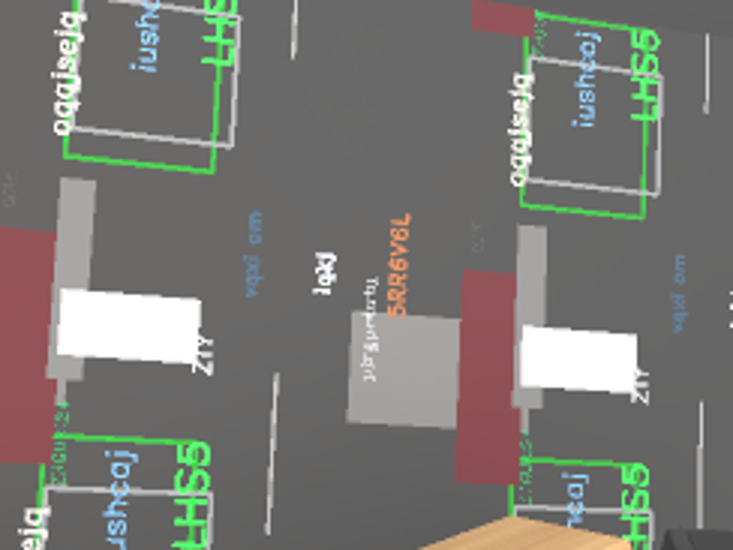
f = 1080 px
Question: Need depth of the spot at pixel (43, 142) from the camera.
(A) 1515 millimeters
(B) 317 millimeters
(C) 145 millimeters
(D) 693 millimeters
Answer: (C) 145 millimeters

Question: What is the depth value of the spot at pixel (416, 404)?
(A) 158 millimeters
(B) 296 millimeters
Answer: (A) 158 millimeters

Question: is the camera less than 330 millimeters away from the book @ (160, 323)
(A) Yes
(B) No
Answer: (A) Yes

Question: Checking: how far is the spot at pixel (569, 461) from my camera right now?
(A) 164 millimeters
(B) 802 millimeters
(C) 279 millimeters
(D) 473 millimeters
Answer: (A) 164 millimeters

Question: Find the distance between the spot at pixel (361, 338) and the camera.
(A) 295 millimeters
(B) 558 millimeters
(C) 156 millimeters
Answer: (C) 156 millimeters

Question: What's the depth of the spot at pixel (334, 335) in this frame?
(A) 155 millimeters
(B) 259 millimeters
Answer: (A) 155 millimeters

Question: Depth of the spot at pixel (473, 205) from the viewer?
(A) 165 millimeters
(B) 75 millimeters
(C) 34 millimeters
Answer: (A) 165 millimeters

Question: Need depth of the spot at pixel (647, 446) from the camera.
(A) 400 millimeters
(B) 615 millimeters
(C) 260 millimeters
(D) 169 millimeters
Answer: (D) 169 millimeters

